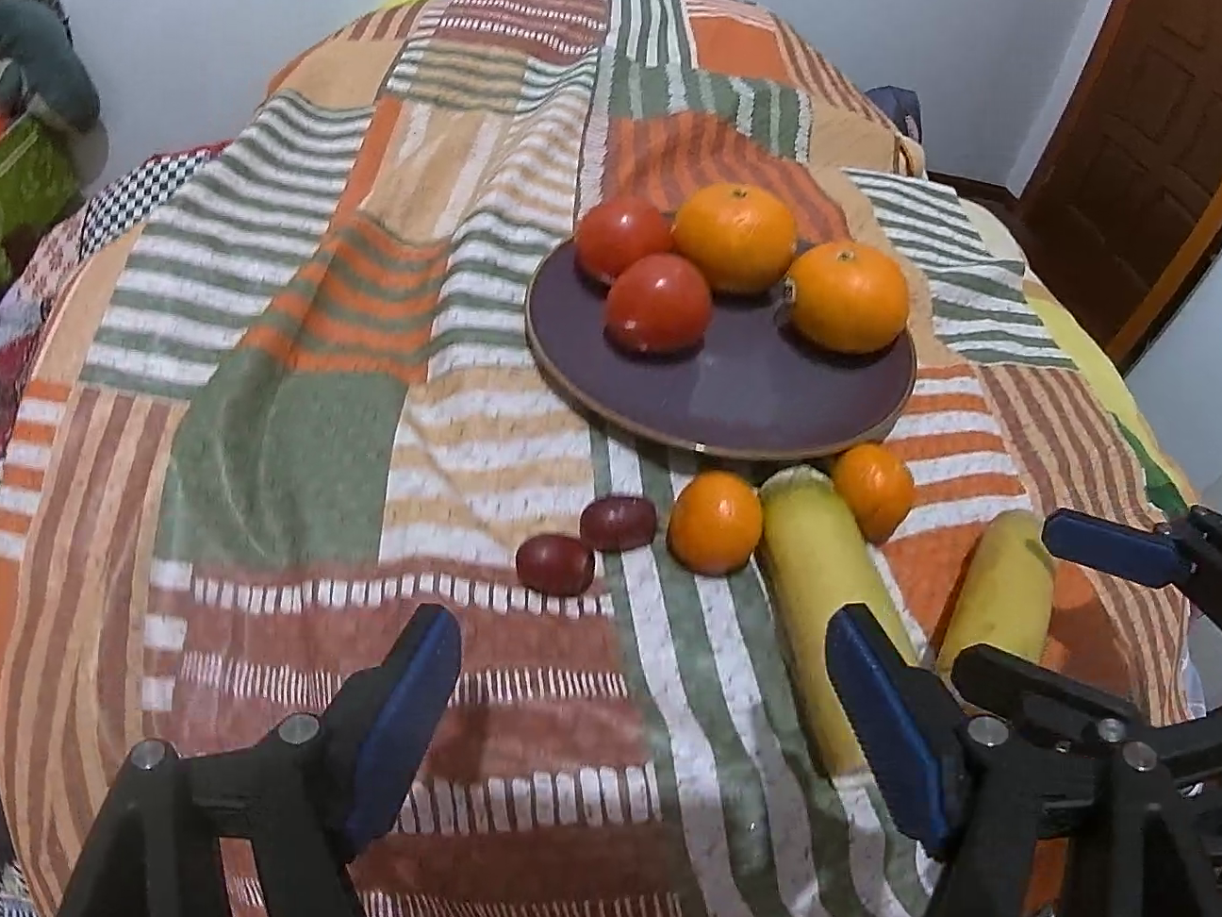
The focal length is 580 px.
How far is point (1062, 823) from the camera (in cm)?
5.5
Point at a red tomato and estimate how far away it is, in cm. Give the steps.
Location: (662, 300)
Edges: (605, 303), (711, 303)
Apparent size = 711 - 605 = 106 px
Actual size: about 4.6 cm
Depth = focal length * actual size / apparent size = 580 * 4.6 / 106 = 25.2 cm
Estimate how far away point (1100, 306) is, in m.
1.483
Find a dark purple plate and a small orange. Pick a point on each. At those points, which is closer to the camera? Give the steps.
Dark purple plate: at (756, 393), depth: about 25.6 cm
Small orange: at (715, 529), depth: about 18.7 cm
Comparison: 18.7 < 25.6
Answer: small orange
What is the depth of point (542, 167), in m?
0.336
